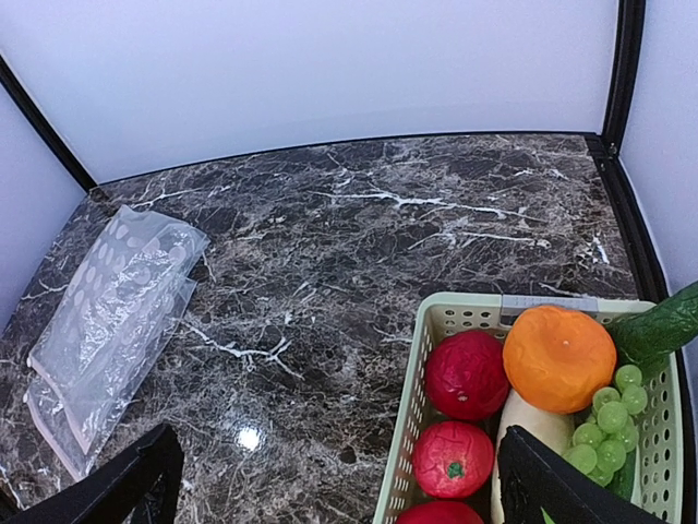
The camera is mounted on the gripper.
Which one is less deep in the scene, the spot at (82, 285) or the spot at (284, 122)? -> The spot at (82, 285)
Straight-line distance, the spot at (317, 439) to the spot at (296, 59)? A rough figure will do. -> 52 cm
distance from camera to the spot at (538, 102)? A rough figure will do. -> 48 cm
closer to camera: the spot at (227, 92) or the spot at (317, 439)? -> The spot at (317, 439)
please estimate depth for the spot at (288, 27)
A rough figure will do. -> 48 cm
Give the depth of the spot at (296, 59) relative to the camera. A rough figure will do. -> 52 cm
